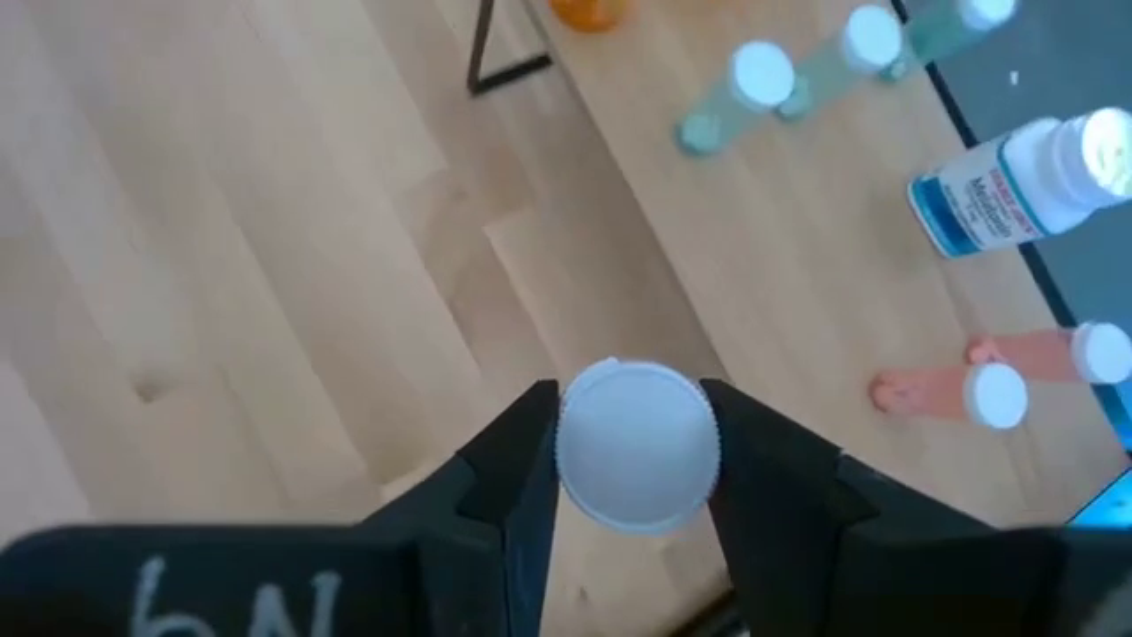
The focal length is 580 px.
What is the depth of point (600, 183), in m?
0.429
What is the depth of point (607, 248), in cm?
42.5
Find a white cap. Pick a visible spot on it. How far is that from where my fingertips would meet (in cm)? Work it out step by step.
Where the fingertips would meet: at (622, 416), depth ≈ 10.9 cm
White cap: at (570, 464), depth ≈ 9.3 cm
Ahead = object depth - fingertip depth = 9.3 - 10.9 = -1.6 cm
Right of the fingertips ≈ -1.0 cm
Down from the fingertips ≈ 0.5 cm
Total distance = sqrt(ahead^2 + right^2 + down^2) = sqrt((-1.6)^2 + (-1.0)^2 + 0.5^2) = 2.0 cm
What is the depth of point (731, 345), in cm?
27.8
